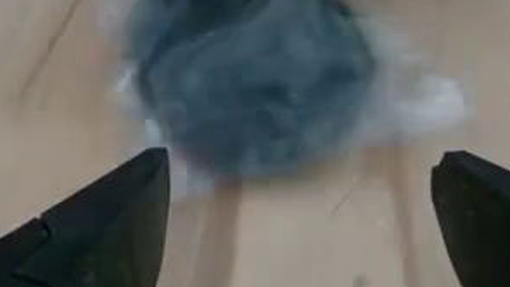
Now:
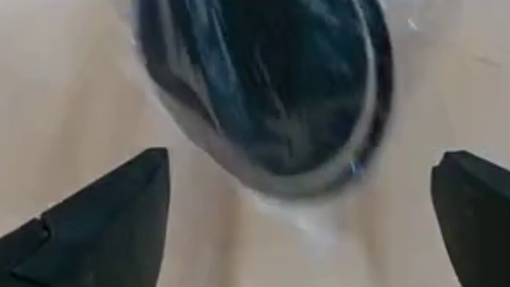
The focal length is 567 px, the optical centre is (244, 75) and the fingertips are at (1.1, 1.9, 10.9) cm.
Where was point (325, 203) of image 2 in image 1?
[341, 154]
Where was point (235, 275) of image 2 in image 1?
[233, 222]
